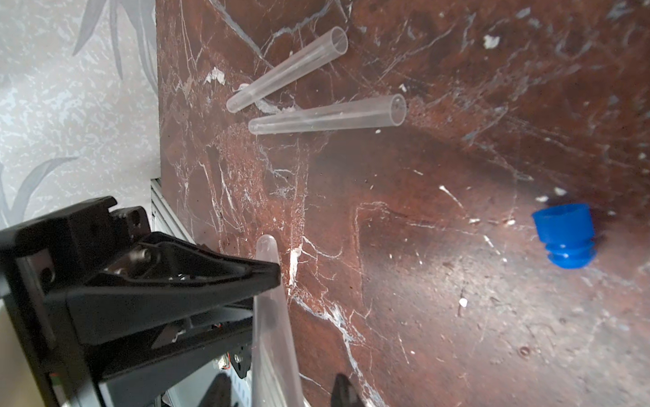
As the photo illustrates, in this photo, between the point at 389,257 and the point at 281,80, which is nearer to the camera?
the point at 389,257

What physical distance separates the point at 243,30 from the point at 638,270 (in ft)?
0.956

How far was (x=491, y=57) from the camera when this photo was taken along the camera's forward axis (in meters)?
0.146

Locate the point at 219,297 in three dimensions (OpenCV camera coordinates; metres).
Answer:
(-0.044, 0.036, 0.119)

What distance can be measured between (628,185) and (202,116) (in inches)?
14.29

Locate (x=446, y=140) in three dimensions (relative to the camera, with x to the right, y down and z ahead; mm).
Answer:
(58, -29, 164)

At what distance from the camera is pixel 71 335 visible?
0.103 metres

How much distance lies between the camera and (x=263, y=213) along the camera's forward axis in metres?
0.295

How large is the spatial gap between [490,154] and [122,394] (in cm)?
18.5

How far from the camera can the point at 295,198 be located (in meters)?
0.256

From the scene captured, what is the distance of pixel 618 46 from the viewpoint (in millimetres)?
120

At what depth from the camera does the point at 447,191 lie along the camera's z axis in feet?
0.548

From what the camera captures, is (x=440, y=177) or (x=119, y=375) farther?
(x=440, y=177)

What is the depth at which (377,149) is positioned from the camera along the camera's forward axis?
0.633ft

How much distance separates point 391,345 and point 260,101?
0.211 m

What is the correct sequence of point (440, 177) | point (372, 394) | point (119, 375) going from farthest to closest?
point (372, 394) → point (440, 177) → point (119, 375)

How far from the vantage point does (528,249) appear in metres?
0.147

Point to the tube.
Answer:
(273, 362)
